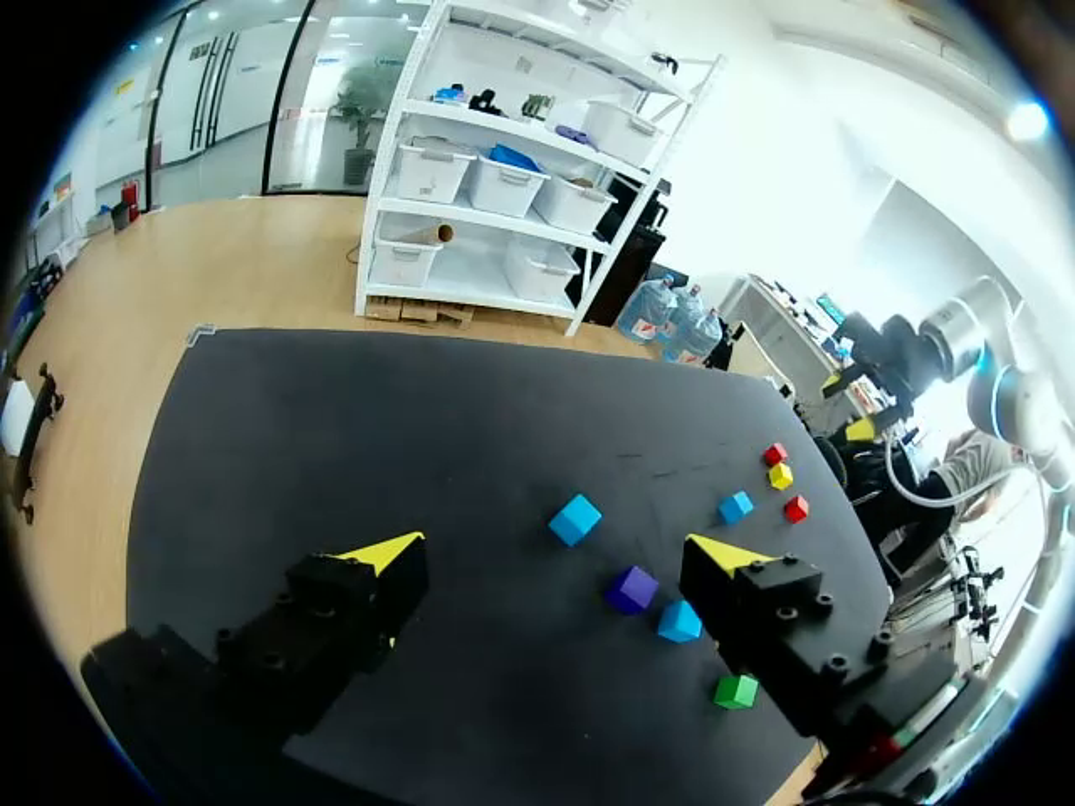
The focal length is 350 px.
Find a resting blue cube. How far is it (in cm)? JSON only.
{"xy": [580, 516], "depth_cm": 29.5}
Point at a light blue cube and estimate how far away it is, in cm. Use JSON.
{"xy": [681, 625], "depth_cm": 25.2}
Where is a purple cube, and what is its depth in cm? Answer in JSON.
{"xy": [632, 591], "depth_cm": 26.3}
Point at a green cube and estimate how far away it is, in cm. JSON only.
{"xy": [744, 684], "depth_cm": 22.3}
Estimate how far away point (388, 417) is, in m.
0.311
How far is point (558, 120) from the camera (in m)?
1.275
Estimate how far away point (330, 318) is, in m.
1.289
